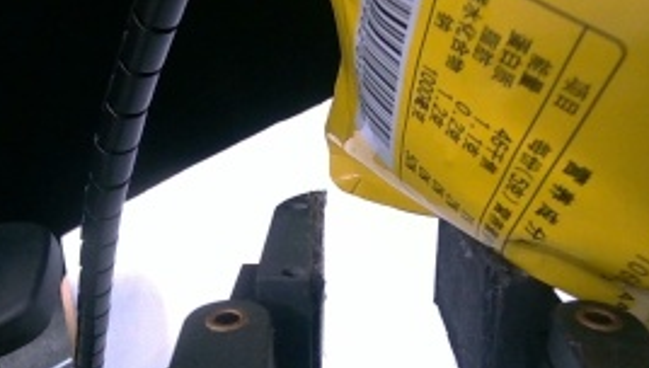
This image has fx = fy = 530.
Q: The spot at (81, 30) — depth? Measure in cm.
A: 32.6
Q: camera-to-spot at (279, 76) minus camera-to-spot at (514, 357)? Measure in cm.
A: 34.0
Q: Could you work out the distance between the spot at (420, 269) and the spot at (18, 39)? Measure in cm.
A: 26.4
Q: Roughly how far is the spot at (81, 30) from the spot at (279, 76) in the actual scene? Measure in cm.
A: 14.7
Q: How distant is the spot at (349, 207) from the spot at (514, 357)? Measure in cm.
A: 23.9
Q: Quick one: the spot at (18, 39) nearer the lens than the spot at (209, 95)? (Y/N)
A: Y
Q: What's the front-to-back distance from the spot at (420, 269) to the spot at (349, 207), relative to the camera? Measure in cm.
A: 5.3
